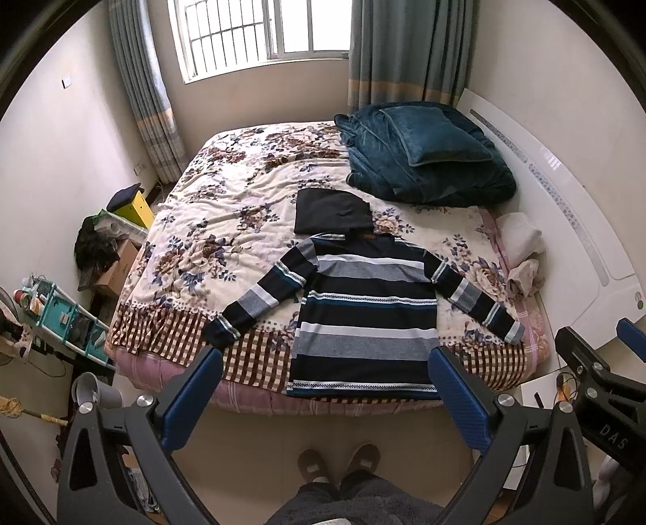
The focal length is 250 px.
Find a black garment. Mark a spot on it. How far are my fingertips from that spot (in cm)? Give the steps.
Where the fingertips would meet: pixel (326, 341), depth ~ 13.1 cm
Black garment: pixel (324, 210), depth ~ 100.9 cm
Forward = object depth - fingertip depth = 100.9 - 13.1 = 87.8 cm
Right of the fingertips ~ -1.4 cm
Down from the fingertips ~ -30.5 cm
Total distance = sqrt(forward**2 + right**2 + down**2) = sqrt(87.8**2 + (-1.4)**2 + (-30.5)**2) = 93.0 cm
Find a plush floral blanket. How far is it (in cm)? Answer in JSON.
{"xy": [223, 226], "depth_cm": 101.8}
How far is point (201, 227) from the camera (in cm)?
102.0
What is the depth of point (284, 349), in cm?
70.3
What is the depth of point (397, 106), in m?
1.332
